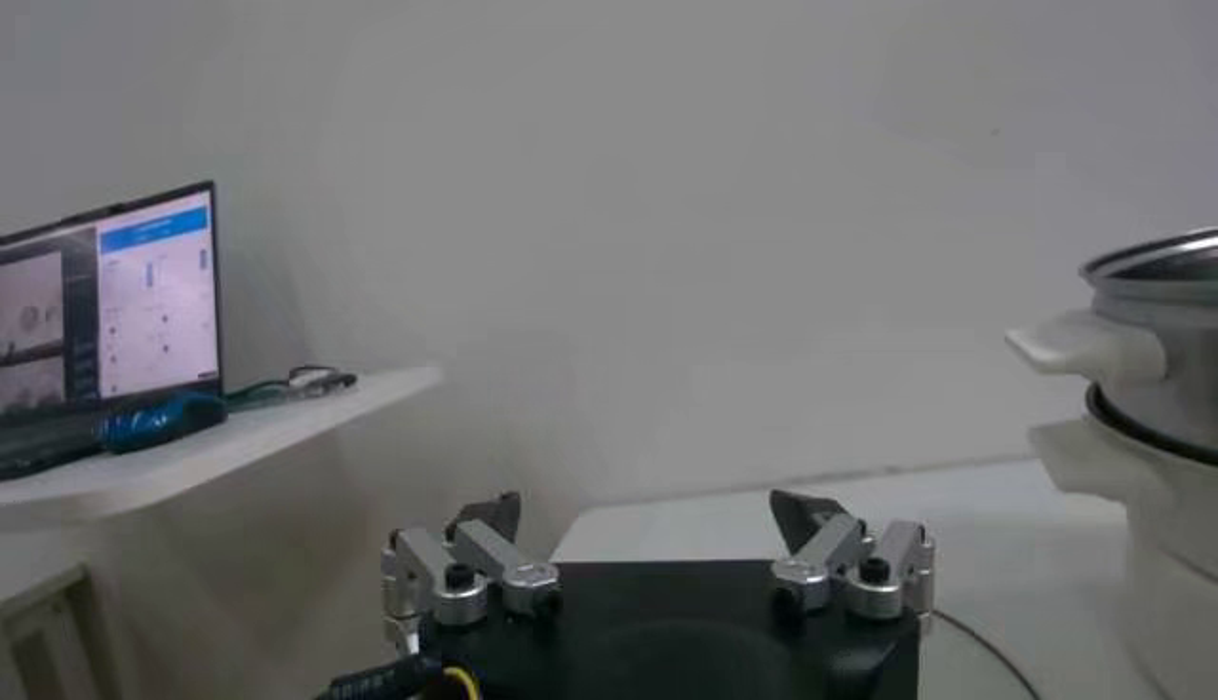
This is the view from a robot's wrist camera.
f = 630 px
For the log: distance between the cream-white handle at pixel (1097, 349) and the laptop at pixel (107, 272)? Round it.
Roughly 38 in.
